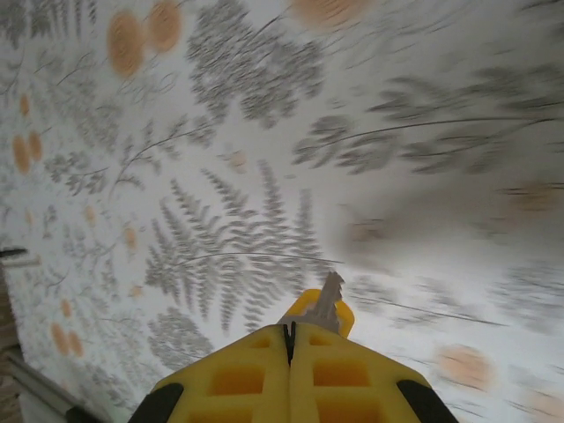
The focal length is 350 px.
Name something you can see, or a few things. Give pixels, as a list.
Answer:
- yellow-headed key (324, 304)

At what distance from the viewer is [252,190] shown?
0.178 m

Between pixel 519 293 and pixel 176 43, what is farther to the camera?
pixel 176 43

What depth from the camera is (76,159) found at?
0.920 feet

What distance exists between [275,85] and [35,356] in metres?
0.491

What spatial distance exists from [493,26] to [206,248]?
17.0cm

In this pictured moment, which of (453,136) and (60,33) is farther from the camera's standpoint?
(60,33)

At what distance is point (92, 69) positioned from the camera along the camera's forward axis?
0.798 ft

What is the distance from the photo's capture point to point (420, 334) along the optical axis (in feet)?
0.458

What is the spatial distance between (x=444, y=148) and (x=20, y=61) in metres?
0.367

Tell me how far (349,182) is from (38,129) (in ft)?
1.017

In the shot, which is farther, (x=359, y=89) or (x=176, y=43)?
(x=176, y=43)

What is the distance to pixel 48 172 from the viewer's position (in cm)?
31.7

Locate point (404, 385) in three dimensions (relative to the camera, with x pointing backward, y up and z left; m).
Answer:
(-0.062, -0.031, -0.022)

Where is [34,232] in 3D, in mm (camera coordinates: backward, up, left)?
(-363, -22, 266)

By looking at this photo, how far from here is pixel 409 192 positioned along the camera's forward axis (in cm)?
13.2

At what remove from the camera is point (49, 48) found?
27.3cm

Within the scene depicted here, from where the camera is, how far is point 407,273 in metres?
0.138
